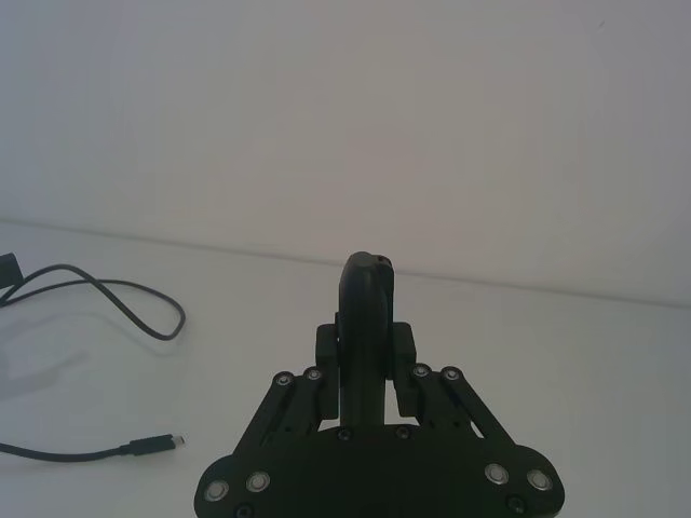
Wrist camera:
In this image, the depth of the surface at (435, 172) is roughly 0.505 meters.
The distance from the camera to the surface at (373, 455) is 0.107 meters.
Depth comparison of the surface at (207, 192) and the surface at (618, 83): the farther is the surface at (207, 192).
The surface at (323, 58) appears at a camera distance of 0.465 meters.
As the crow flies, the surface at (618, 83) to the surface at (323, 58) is 0.305 meters.
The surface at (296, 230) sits 0.579 meters from the camera.
